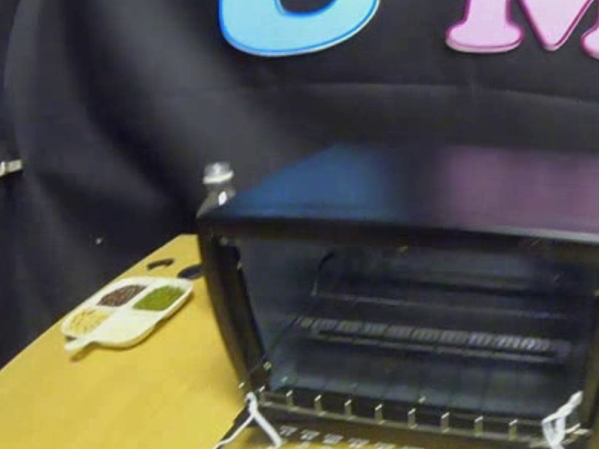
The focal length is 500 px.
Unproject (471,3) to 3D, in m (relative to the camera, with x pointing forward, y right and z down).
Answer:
(0.690, 0.221, -0.408)

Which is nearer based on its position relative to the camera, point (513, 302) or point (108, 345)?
point (513, 302)

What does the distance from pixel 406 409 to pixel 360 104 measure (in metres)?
0.613

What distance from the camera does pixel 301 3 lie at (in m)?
0.758

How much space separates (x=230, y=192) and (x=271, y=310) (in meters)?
0.175

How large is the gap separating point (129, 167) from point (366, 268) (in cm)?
60.8

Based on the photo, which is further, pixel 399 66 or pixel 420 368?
pixel 399 66

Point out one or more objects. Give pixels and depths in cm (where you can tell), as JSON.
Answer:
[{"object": "black toaster oven", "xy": [481, 301], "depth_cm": 42.5}, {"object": "divided white tray", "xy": [126, 311], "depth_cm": 61.0}, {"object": "wire rack", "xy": [435, 339]}]

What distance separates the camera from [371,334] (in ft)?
1.377

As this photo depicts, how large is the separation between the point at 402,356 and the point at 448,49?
0.568 meters

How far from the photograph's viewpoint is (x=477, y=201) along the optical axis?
0.299 metres

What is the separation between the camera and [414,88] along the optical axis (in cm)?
76.5

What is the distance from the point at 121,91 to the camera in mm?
858

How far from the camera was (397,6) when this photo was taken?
727 mm

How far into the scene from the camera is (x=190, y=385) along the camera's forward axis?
46.4 centimetres

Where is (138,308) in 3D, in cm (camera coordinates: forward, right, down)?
(61.2, -21.0, 10.6)

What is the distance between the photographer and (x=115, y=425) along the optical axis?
42.6 cm

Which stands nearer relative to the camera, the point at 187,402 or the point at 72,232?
the point at 187,402
